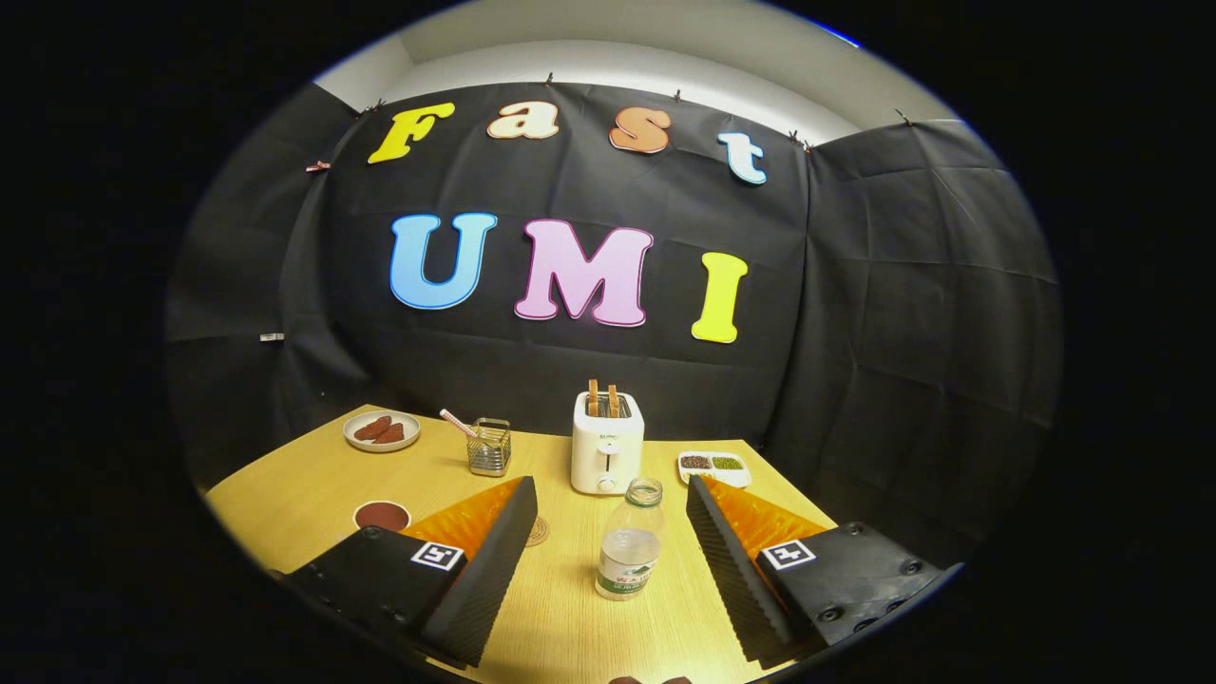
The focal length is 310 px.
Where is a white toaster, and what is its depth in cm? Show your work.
Position in the image: (605, 452)
Edge pixels: (573, 441), (642, 445)
Span in pixels = √((642 - 573)² + (445 - 441)²) = 69 px
Actual span ≈ 11.0 cm
Depth = focal length × actual span / span in pixels = 310 × 11.0 / 69 = 49.4 cm
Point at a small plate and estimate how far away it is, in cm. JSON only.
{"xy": [356, 424], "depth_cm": 53.7}
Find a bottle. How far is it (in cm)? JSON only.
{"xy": [635, 521], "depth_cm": 22.5}
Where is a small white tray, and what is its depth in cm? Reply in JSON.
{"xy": [736, 478], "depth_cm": 53.9}
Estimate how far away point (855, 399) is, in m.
0.733
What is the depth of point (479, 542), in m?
0.080
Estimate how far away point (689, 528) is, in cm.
40.1
